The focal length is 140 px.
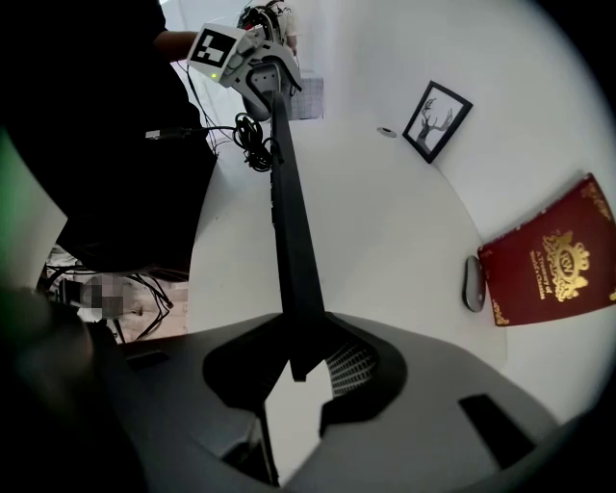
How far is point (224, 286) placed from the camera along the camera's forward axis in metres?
0.191

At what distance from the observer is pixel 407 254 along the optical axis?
0.679 feet

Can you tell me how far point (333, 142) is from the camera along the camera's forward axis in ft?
1.074

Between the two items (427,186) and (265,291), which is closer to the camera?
(265,291)

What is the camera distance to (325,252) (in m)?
0.210

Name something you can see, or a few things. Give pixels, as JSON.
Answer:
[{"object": "keyboard", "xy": [290, 232]}]

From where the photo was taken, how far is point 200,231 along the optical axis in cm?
22.9

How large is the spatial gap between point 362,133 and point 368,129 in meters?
0.045

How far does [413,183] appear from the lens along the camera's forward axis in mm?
272

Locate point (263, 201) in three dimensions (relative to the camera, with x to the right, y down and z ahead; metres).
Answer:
(-0.085, -0.077, 0.251)

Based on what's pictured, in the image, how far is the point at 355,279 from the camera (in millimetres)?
194

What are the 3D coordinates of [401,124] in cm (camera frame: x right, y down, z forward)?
(35.2, -45.9, 40.6)

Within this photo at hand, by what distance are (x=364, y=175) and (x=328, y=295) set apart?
9.67 inches

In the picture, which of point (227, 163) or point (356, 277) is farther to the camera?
point (227, 163)

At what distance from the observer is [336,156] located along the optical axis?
0.302 m

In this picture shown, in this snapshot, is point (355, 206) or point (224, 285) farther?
point (355, 206)

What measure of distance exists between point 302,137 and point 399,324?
0.459 metres

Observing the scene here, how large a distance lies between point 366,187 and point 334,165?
3.42 inches
